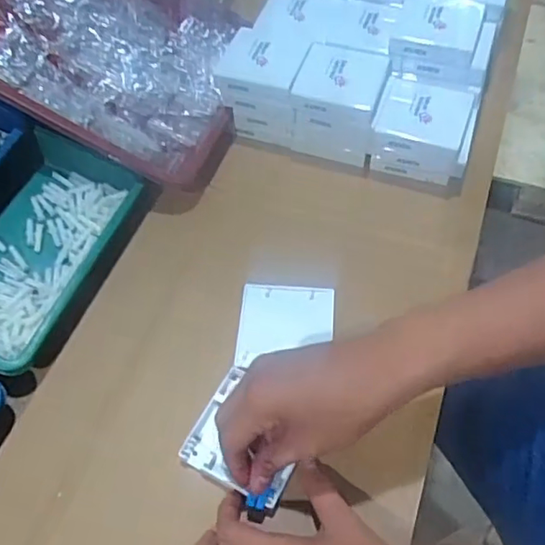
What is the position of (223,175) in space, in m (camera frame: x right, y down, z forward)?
(-0.054, -0.108, 0.618)

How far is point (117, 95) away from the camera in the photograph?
0.602m

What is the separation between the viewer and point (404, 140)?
568 millimetres

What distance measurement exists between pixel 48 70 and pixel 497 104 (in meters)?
0.518

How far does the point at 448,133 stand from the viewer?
1.860ft

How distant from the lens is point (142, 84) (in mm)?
614

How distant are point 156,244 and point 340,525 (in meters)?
0.325

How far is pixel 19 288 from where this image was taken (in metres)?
0.521

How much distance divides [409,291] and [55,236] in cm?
35.4

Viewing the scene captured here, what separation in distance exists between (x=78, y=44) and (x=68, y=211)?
0.195m

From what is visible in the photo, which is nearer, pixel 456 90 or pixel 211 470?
pixel 211 470

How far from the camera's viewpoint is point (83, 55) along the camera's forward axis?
60.9 cm

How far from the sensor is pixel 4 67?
0.576m

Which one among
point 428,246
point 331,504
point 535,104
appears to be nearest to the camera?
point 331,504

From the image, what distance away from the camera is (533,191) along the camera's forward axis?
4.695ft

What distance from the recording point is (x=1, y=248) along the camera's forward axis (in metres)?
0.538

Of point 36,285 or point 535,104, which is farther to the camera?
point 535,104

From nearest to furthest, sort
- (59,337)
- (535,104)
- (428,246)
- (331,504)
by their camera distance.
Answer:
1. (331,504)
2. (59,337)
3. (428,246)
4. (535,104)

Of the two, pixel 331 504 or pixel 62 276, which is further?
pixel 62 276

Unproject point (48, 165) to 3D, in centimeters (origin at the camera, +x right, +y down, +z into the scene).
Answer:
(-23.6, -11.3, 59.1)

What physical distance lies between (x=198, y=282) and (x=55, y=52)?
293mm

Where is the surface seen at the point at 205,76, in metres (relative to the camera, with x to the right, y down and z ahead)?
(-0.077, -0.226, 0.645)

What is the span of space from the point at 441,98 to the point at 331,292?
243mm
